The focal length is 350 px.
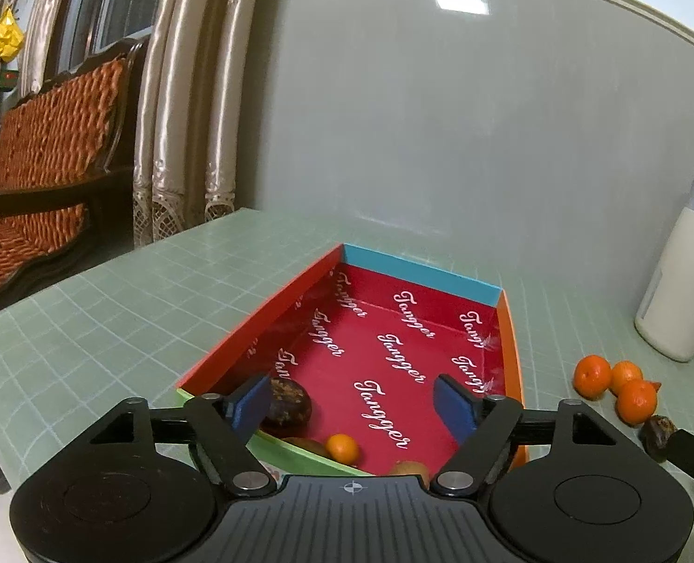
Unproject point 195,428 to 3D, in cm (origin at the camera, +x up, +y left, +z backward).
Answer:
(-3.7, 3.9, -7.8)

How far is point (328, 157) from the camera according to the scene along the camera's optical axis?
1.963 feet

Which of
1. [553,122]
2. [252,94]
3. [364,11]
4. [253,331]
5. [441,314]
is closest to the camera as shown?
[253,331]

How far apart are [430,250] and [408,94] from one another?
263 mm

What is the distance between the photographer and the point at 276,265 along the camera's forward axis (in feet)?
1.36

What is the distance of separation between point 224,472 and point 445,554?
0.05 metres

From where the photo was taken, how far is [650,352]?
34.3 centimetres

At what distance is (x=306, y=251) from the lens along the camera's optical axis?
0.47m

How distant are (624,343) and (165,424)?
1.685 feet

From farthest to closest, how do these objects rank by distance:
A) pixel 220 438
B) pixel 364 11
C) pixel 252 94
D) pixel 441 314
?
pixel 252 94
pixel 364 11
pixel 441 314
pixel 220 438

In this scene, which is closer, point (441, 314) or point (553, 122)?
point (441, 314)

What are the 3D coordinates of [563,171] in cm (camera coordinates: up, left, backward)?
(17.4, -33.4, -44.6)

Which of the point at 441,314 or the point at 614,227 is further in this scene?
the point at 614,227

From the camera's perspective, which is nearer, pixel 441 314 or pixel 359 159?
pixel 441 314

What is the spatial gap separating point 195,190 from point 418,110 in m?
0.43

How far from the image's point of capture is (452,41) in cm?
44.5

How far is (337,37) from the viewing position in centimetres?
51.2

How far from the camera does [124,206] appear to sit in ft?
2.04

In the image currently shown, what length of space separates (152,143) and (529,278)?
706 millimetres

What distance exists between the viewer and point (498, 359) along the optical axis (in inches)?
9.75

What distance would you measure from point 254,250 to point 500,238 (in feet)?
1.24

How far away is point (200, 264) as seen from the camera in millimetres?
387

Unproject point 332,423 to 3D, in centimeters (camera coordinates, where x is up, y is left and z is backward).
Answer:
(-9.0, 0.9, -20.8)
